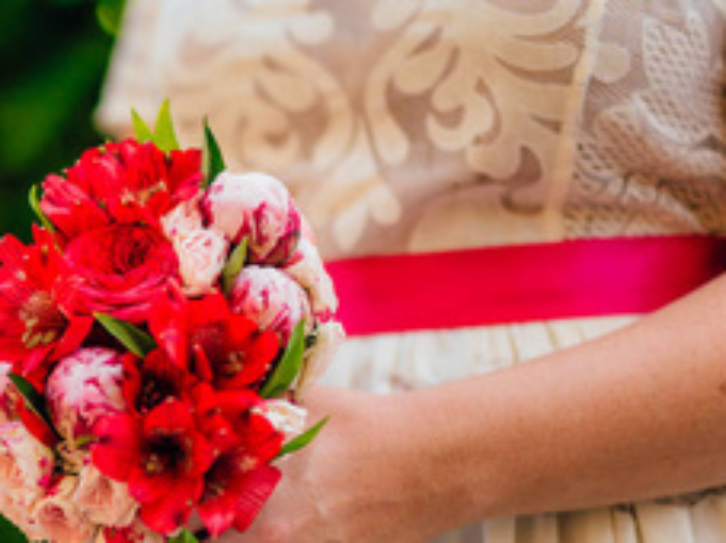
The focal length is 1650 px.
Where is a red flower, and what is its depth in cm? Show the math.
Location: (119, 186)
Edges: (43, 206), (199, 164)
Apparent size = √((199 - 43)² + (206 - 164)²) = 162 px
Actual size ≈ 6.9 cm
Distance from the camera = focal length · actual size / apparent size = 1650 · 6.9 / 162 = 70.3 cm
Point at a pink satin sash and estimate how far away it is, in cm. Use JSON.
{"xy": [526, 282], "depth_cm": 79.0}
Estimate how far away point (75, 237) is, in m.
0.710
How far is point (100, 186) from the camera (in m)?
0.710
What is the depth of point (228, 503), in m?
0.661
